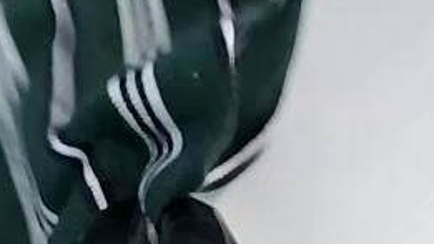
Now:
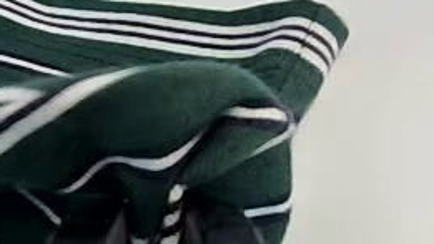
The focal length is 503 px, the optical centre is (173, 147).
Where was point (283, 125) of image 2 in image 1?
moved
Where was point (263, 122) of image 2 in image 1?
moved
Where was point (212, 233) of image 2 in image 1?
on the gripper
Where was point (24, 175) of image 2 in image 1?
on the gripper
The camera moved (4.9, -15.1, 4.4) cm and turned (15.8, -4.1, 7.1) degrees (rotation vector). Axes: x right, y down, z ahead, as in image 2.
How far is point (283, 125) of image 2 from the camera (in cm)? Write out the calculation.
Same point in image 1: it moved, so can't triangulate
Depth by eye ≈ 9.2 cm
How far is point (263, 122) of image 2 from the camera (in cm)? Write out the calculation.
Same point in image 1: it moved, so can't triangulate
Depth by eye ≈ 8.8 cm
